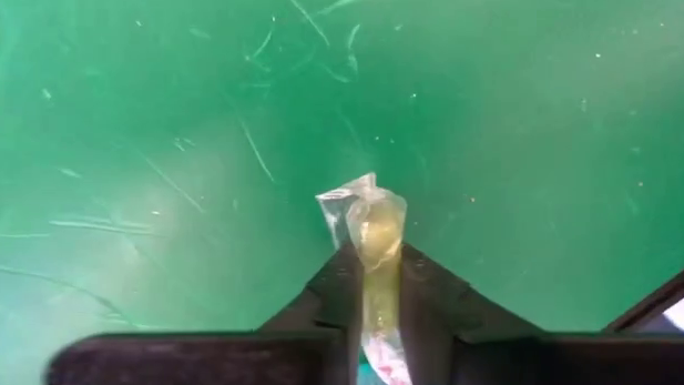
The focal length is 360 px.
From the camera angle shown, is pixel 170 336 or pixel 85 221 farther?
pixel 85 221

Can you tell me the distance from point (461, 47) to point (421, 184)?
3.8 centimetres

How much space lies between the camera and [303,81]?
0.09 meters

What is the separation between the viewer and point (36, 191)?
0.09 meters

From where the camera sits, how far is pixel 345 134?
0.10 metres

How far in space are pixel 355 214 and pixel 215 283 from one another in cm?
4.8

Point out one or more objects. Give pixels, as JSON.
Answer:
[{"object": "clear-wrapped candy", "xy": [373, 231]}]

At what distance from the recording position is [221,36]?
0.259 ft

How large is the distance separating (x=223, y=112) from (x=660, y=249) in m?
0.17

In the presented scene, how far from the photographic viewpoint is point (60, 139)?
0.08 metres

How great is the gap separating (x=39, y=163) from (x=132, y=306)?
49 mm

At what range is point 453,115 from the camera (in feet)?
0.32

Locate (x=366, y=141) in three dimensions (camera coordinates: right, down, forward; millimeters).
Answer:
(7, -14, 97)

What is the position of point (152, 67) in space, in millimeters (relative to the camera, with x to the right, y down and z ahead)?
(-42, -28, 79)

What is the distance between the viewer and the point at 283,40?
0.268ft

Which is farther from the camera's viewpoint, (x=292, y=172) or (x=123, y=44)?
(x=292, y=172)

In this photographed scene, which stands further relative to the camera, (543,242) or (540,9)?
(543,242)

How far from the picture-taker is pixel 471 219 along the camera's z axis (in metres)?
0.12
